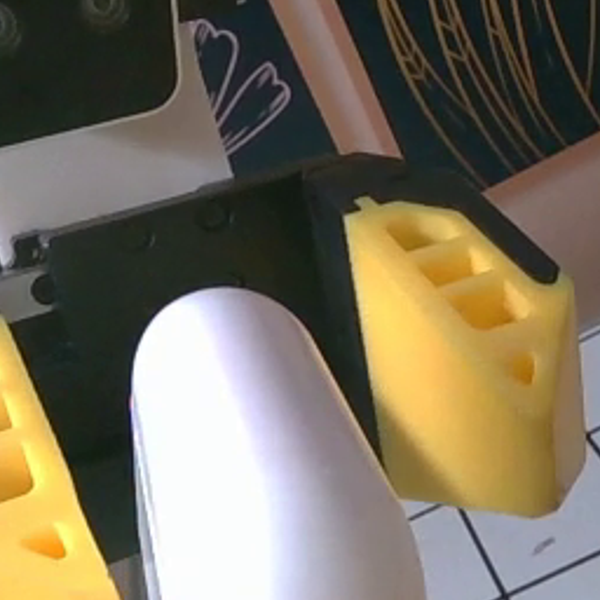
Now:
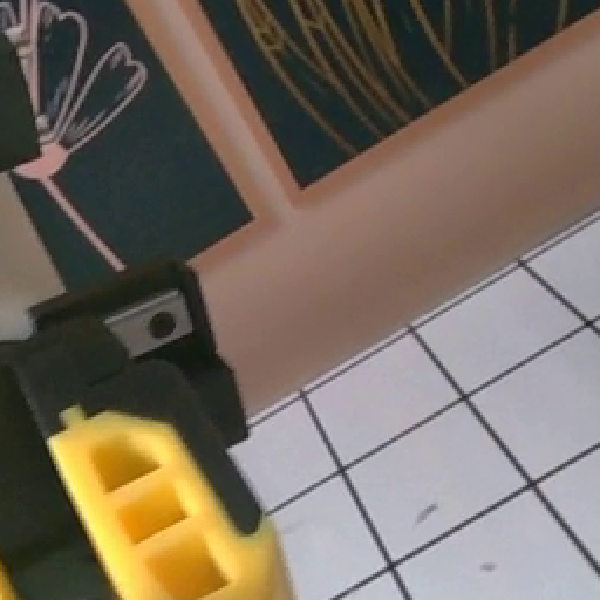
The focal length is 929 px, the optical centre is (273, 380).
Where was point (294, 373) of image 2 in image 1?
hidden
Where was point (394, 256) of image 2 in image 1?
hidden
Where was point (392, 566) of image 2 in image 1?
[506, 595]
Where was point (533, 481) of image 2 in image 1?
out of view
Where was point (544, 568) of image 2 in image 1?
out of view
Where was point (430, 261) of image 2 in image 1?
hidden
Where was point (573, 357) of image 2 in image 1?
out of view
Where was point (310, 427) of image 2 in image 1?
hidden
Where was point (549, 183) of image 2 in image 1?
out of view
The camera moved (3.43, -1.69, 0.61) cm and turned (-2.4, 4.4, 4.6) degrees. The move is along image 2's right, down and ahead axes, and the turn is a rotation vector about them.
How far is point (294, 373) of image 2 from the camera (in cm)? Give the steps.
In image 1: hidden, so can't triangulate
Depth by eye ≈ 76.9 cm
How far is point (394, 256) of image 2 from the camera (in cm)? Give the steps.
In image 1: hidden, so can't triangulate
Depth by eye ≈ 78.7 cm
